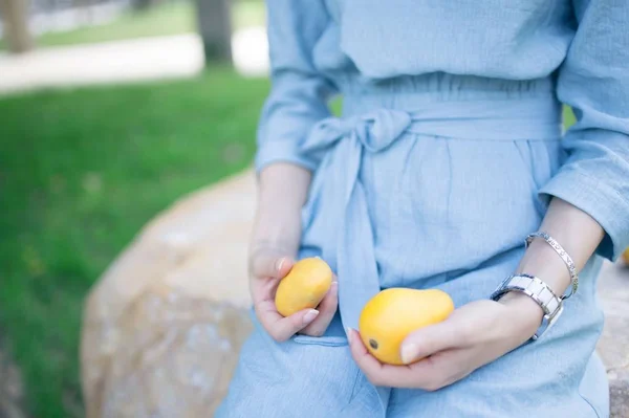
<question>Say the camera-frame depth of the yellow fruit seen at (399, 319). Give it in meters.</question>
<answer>0.935 meters.</answer>
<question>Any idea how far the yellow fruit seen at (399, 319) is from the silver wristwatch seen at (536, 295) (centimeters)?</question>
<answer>12.6 centimeters.</answer>
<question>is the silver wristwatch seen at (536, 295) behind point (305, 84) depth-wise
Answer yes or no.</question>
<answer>No.</answer>
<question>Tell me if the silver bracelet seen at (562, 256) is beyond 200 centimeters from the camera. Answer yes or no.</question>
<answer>No.</answer>
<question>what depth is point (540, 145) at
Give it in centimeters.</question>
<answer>109.3 centimeters.</answer>
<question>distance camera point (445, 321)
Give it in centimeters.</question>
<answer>92.9 centimeters.</answer>
